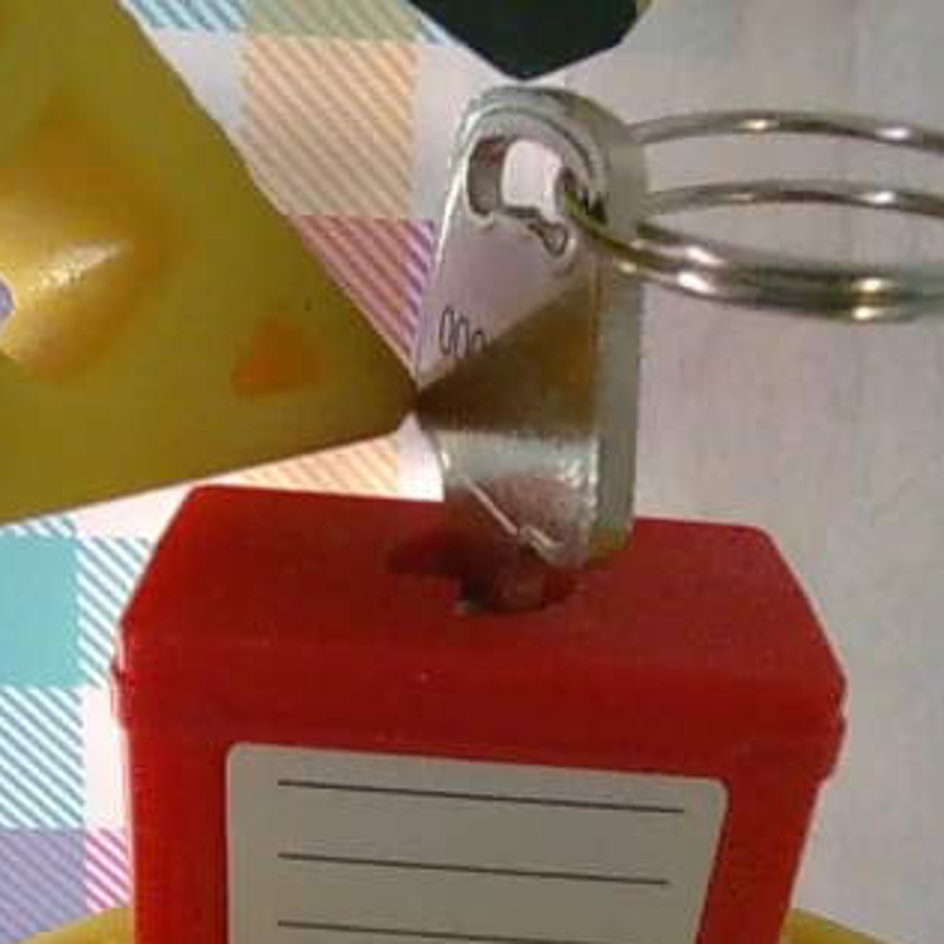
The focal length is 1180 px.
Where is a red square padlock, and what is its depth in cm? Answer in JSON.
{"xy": [467, 861], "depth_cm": 6.1}
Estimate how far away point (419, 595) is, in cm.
6.4
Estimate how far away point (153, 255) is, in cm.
6.1
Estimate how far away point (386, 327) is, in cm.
62.6
